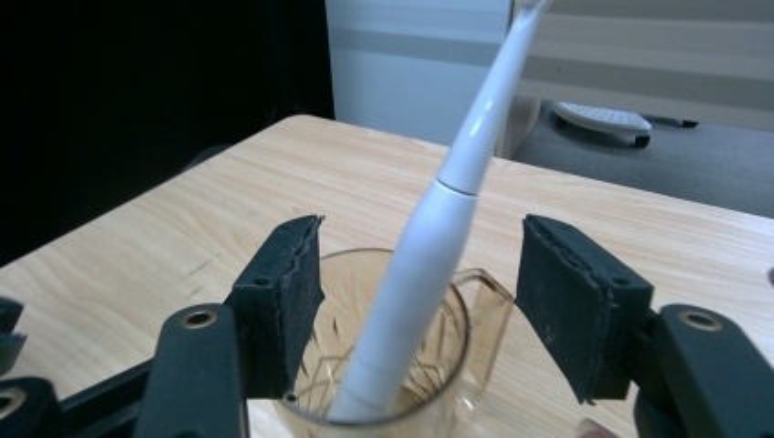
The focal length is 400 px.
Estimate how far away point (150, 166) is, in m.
1.274
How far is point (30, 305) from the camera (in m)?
0.289
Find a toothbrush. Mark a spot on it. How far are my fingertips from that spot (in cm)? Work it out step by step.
Where the fingertips would meet: at (417, 249), depth ≈ 11.2 cm
Toothbrush: at (433, 238), depth ≈ 13.2 cm
Ahead = object depth − fingertip depth = 13.2 − 11.2 = 2.0 cm
Right of the fingertips ≈ 0.7 cm
Down from the fingertips ≈ -0.2 cm
Distance = √(ahead² + right² + down²) = √(2.0² + 0.7² + (-0.2)²) = 2.1 cm
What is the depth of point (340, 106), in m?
1.671
